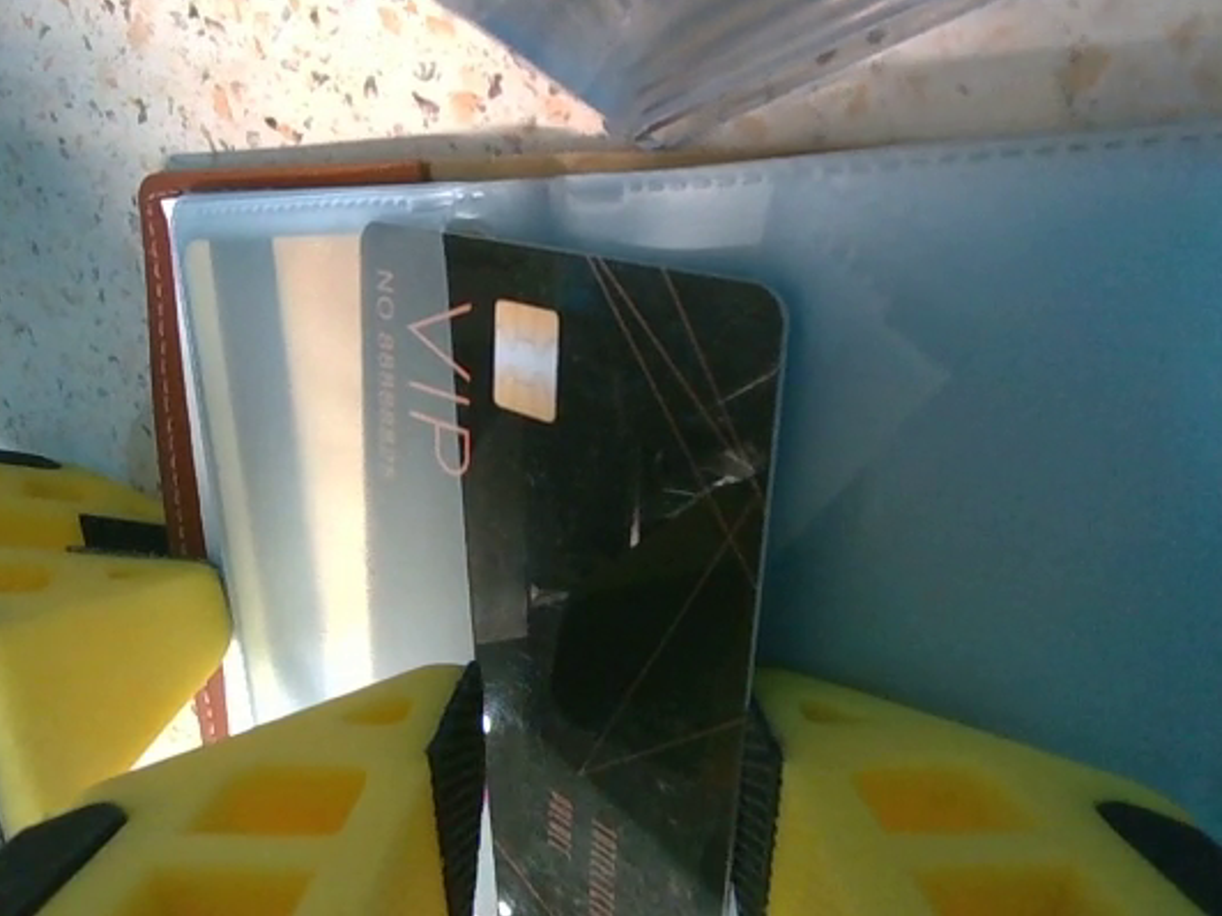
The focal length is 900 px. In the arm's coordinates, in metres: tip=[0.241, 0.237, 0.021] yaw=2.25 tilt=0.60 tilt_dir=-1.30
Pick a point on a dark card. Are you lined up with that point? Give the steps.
Dark card: pixel (574, 406)
Where the gripper would land, going straight down: (603, 709)
Offset right in the picture ≈ -0.002 m
Offset up in the picture ≈ 0.032 m
Picture right, in the arm's axes = (cos(yaw), sin(yaw)) = (cos(2.25), sin(2.25)) = (-0.628, 0.778)
Picture up, in the arm's axes = (-sin(yaw), cos(yaw)) = (-0.778, -0.628)
Move = offset right · picture right + offset up · picture up = -0.002 · (-0.628, 0.778) + 0.032 · (-0.778, -0.628) = (-0.024, -0.022) m
Target = tip + move = (0.241, 0.237) + (-0.024, -0.022) = (0.217, 0.215) m
Length of the move = √((-0.024)² + (-0.022)²) = 0.033 m
Lined up (within 0.02 m)? 0.033 ≥ 0.02, so no
